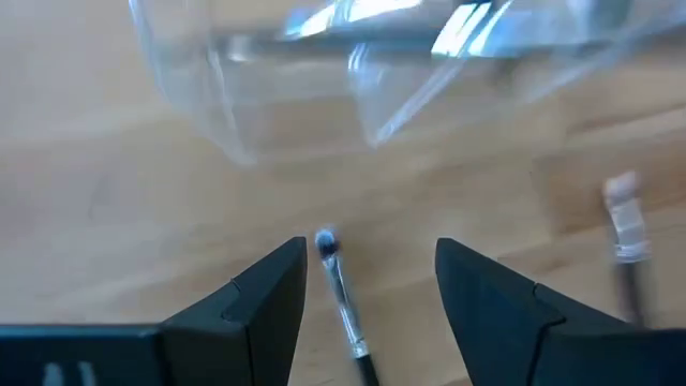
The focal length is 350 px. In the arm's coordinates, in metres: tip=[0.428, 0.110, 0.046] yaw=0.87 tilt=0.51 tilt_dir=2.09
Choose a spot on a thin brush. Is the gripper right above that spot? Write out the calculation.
Thin brush: at (342, 300)
Spot straight below the gripper: (356, 253)
Offset right in the image ≈ -0.005 m
Offset up in the image ≈ -0.019 m
Image right, in the arm's axes = (cos(yaw), sin(yaw)) = (cos(0.87), sin(0.87)) = (0.645, 0.764)
Image up, in the arm's axes = (-sin(yaw), cos(yaw)) = (-0.764, 0.645)
Move = offset right × image right + offset up × image up = -0.005 × (0.645, 0.764) + (-0.019) × (-0.764, 0.645) = (0.011, -0.016) m
Target = tip + move = (0.428, 0.110) + (0.011, -0.016) = (0.439, 0.094) m
Length of the move = √(0.011² + (-0.016)²) = 0.019 m
Lined up (within 0.02 m)? 0.019 < 0.02, so yes
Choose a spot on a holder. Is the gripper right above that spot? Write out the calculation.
Holder: at (354, 79)
Spot straight below the gripper: (356, 253)
Offset right in the image ≈ -0.002 m
Offset up in the image ≈ 0.070 m
Image right, in the arm's axes = (cos(yaw), sin(yaw)) = (cos(0.87), sin(0.87)) = (0.645, 0.764)
Image up, in the arm's axes = (-sin(yaw), cos(yaw)) = (-0.764, 0.645)
Move = offset right × image right + offset up × image up = -0.002 × (0.645, 0.764) + 0.070 × (-0.764, 0.645) = (-0.055, 0.044) m
Target = tip + move = (0.428, 0.110) + (-0.055, 0.044) = (0.373, 0.154) m
Length of the move = √((-0.055)² + 0.044²) = 0.070 m
Lined up (within 0.02 m)? 0.070 ≥ 0.02, so no
